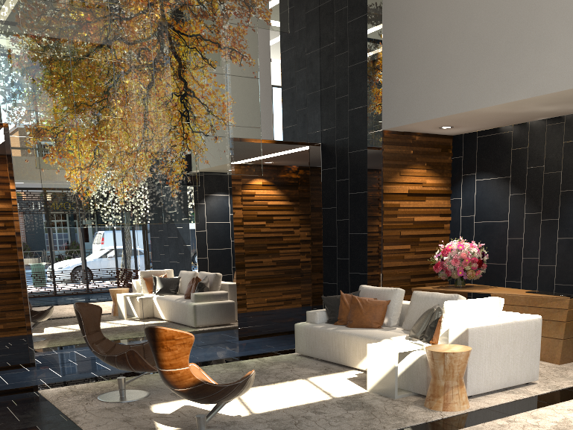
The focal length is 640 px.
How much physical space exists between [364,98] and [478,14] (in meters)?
1.99

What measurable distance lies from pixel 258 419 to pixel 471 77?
4654mm

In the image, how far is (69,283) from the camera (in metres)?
7.95

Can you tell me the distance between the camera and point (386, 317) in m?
7.33

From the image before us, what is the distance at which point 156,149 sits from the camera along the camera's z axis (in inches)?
303

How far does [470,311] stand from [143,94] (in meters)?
4.30

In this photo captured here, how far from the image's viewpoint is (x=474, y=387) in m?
5.58

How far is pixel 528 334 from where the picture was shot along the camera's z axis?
236 inches

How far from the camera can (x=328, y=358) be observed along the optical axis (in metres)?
7.32

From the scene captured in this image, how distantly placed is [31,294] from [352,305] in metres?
3.83

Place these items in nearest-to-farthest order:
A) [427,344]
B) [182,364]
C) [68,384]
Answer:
[182,364]
[427,344]
[68,384]

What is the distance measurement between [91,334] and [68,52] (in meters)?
2.97

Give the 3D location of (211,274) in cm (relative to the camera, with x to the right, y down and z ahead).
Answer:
(-104, 82, 900)

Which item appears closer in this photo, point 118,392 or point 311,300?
point 118,392

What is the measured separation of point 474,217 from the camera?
920 cm

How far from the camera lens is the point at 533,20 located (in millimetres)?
7042

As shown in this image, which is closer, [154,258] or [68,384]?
[68,384]

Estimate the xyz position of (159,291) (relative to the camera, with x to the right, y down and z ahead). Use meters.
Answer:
(-1.69, 0.99, 8.57)

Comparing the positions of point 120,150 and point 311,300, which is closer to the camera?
point 120,150

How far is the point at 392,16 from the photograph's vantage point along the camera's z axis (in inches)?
347

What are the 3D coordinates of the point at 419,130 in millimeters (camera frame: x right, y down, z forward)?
(1766, -1080, 9015)

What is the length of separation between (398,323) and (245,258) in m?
5.71

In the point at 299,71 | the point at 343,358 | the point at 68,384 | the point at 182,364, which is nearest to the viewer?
the point at 182,364
